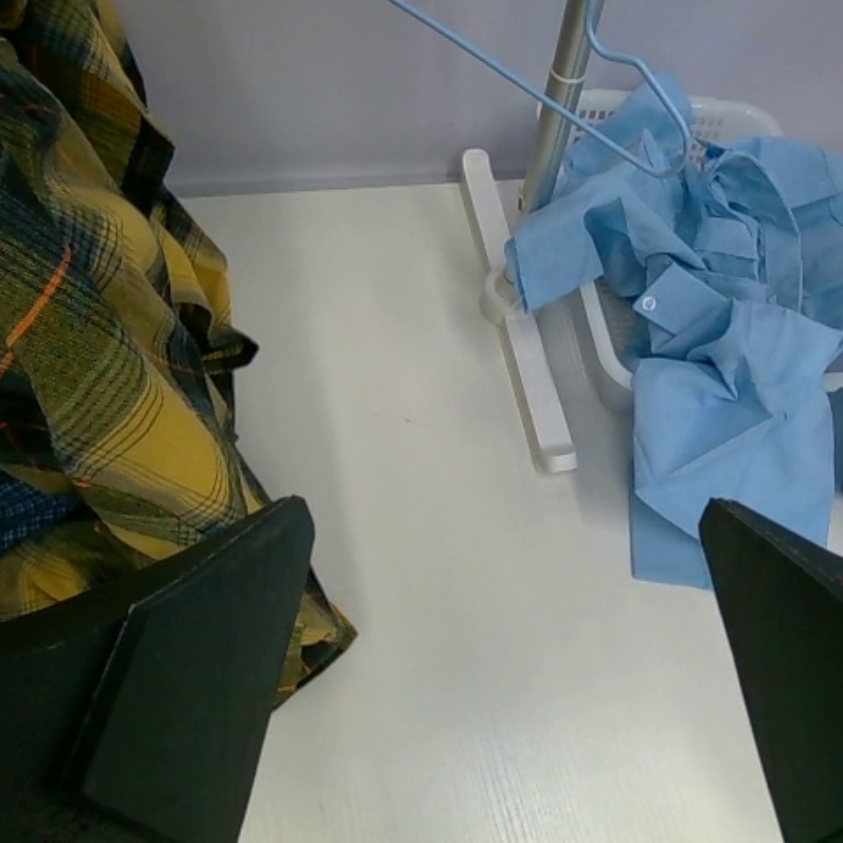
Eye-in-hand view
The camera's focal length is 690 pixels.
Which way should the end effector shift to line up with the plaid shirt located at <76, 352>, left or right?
left
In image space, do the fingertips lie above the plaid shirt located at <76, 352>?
no
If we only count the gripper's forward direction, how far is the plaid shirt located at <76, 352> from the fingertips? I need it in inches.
approx. 2.5 inches
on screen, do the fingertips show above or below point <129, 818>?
above
